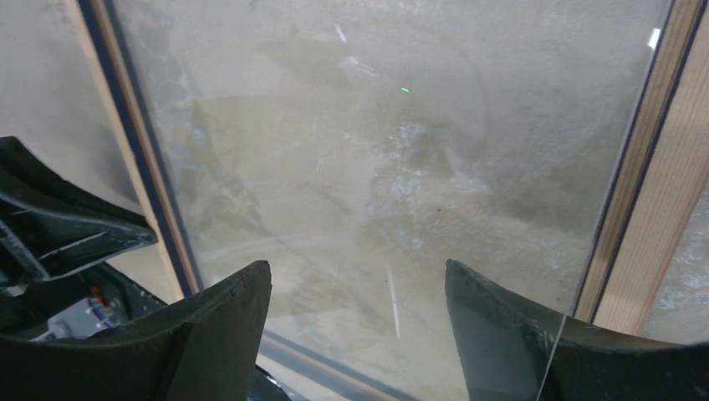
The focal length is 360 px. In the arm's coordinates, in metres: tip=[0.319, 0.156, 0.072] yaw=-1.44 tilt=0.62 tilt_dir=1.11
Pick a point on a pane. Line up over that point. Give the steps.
Pane: pixel (392, 133)
Going straight down, the gripper lands at: (411, 212)
Error right in the picture ~ -0.012 m
Error up in the picture ~ 0.042 m
Picture right, in the arm's axes = (cos(yaw), sin(yaw)) = (cos(-1.44), sin(-1.44)) = (0.130, -0.991)
Picture up, in the arm's axes = (-sin(yaw), cos(yaw)) = (0.991, 0.130)
Move = error right * picture right + error up * picture up = -0.012 * (0.130, -0.991) + 0.042 * (0.991, 0.130) = (0.040, 0.017) m
Target = tip + move = (0.319, 0.156) + (0.040, 0.017) = (0.359, 0.173) m
Length of the move = sqrt(0.040**2 + 0.017**2) = 0.043 m
Lined up before moving (within 0.02 m)? 0.043 >= 0.02, so no
